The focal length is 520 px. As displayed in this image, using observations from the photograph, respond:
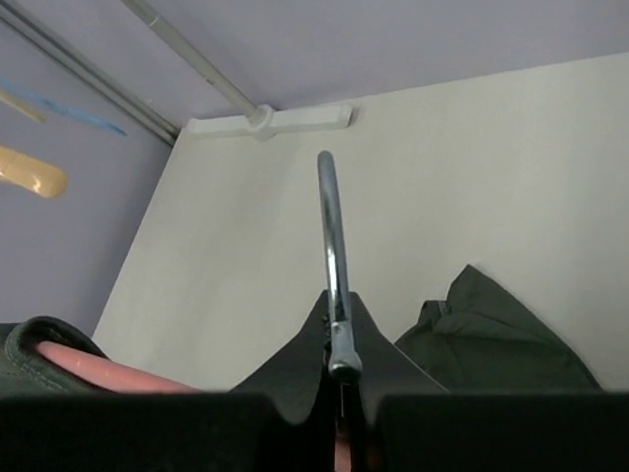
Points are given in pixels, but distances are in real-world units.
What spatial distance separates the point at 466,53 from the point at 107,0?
19.84 inches

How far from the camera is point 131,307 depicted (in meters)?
0.88

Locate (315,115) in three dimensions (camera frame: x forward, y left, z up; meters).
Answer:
(0.804, -0.003, 0.188)

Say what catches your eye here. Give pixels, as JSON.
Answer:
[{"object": "hanger", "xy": [331, 253]}]

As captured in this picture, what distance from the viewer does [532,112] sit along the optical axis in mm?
604

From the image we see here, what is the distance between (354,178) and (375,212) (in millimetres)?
74

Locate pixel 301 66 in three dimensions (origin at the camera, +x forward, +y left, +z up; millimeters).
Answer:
(761, 19, 250)

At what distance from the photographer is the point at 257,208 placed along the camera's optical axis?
0.81 m

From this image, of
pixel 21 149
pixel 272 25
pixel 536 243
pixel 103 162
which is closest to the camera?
pixel 536 243

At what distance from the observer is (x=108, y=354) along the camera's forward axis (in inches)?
33.66

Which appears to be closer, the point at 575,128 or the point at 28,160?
the point at 28,160

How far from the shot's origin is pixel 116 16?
2.514 feet

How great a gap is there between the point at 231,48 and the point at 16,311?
1.751 feet

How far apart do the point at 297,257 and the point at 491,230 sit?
26.8 cm

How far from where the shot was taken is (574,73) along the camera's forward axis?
0.59 metres

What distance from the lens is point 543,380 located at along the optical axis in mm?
460

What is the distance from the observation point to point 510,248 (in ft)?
1.79

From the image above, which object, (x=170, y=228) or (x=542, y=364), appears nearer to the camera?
(x=542, y=364)
